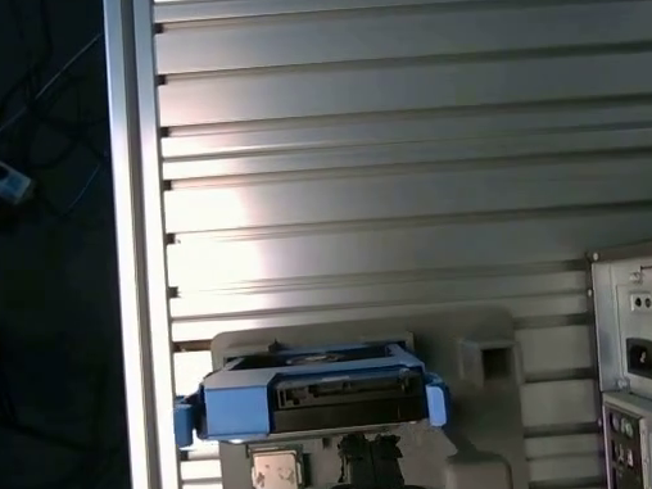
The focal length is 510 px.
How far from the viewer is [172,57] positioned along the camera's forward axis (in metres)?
0.39

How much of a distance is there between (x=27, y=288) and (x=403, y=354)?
117.4cm

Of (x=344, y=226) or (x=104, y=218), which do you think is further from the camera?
(x=104, y=218)

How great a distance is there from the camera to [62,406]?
3.812 ft

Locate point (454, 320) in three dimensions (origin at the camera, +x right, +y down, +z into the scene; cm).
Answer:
(9.3, 5.4, 36.1)

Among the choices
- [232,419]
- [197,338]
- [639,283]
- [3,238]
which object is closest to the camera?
[232,419]

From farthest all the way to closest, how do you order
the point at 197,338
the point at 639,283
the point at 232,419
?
the point at 197,338, the point at 639,283, the point at 232,419

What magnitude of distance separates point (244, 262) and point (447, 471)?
210 millimetres

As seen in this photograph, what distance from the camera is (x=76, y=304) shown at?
118.1 centimetres

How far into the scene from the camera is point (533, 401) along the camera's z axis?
359 mm

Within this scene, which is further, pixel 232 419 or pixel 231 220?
pixel 231 220

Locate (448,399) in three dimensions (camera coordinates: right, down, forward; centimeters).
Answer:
(5.1, 6.5, 20.7)

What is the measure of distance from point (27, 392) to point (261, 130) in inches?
43.33

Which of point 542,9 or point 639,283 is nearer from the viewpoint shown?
point 639,283

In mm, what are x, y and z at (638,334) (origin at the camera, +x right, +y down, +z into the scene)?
(206, 59, 327)

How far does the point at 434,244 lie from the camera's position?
0.37m

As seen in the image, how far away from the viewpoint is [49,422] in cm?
115.9

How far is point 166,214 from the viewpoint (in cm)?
38.0

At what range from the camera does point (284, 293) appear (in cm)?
37.0

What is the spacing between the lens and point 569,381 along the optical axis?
0.36m

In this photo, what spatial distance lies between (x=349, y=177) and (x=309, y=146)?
0.123 ft

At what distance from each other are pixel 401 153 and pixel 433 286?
101mm

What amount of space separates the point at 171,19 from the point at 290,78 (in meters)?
0.10
